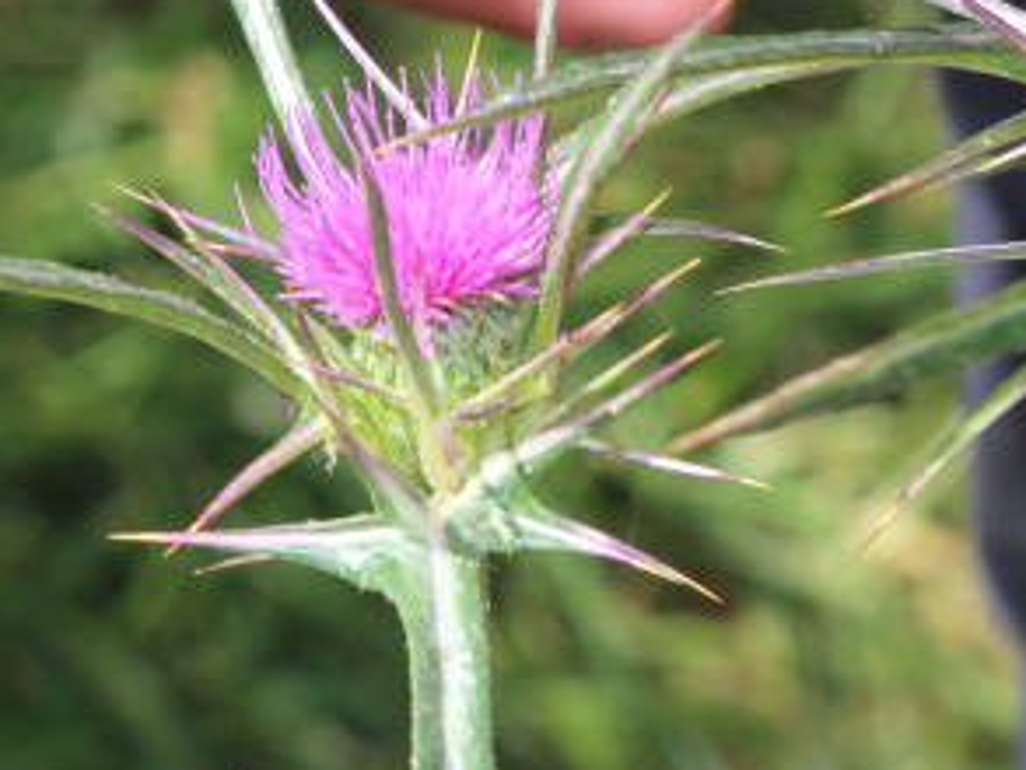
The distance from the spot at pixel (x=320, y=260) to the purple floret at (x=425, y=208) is 1.0 cm.
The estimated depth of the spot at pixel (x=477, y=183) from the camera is 28.4 cm.
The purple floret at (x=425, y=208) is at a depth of 28.4 cm.
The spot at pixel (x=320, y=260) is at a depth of 28.2 cm.
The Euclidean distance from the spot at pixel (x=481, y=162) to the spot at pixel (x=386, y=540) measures 3.3 cm.
